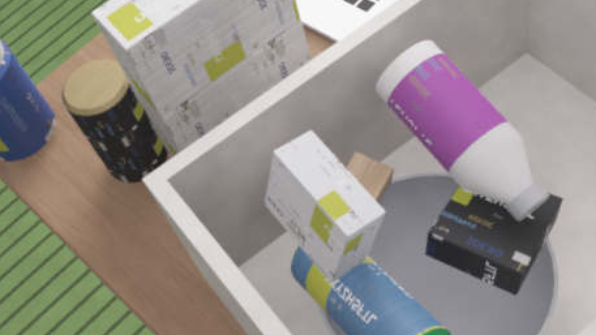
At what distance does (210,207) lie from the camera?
666 mm

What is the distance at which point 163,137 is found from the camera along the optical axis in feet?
2.59

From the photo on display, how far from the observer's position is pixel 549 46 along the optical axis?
2.574ft

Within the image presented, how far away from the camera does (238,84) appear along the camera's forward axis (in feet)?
2.44

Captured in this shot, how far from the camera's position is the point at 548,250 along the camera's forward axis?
64.8 centimetres

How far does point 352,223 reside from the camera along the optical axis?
54.7cm

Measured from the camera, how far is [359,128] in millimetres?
726

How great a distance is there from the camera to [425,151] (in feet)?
2.57

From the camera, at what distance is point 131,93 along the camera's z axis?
0.75 meters
